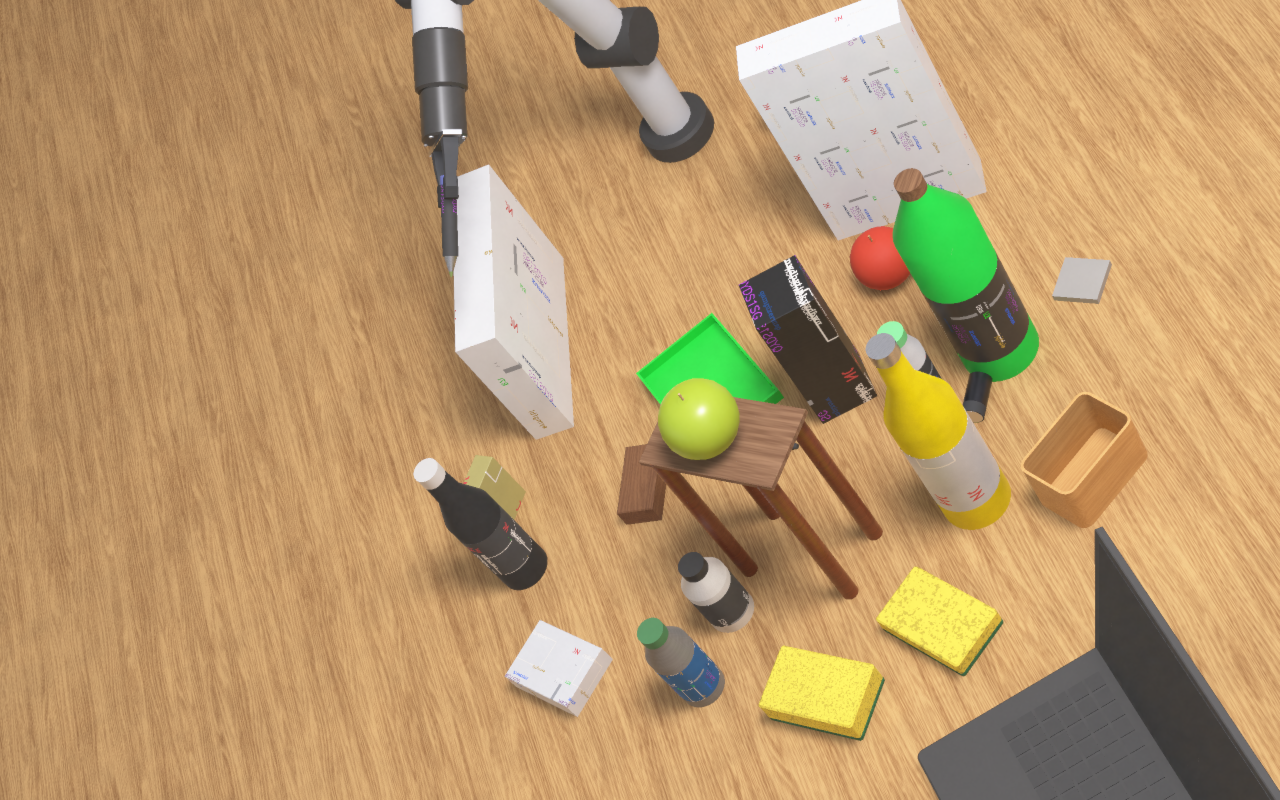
Prompt: Depth reading at pixel (699, 485)? Answer in centimetres.
Response: About 236 cm.

Prompt: Distance of the bottle seen at (681, 663) relative to the sponge seen at (940, 620)? Answer in centimetres.
Response: About 27 cm.

Prompt: Of the box seen at (511, 305) and the sponge seen at (940, 620), which is a longer way from the camera?
Response: The box.

Prompt: Estimate depth: the bottle seen at (681, 663). Answer in centimetres.
Response: About 213 cm.

Prompt: Depth to pixel (1106, 430), please. Answer in centimetres.
Response: About 216 cm.

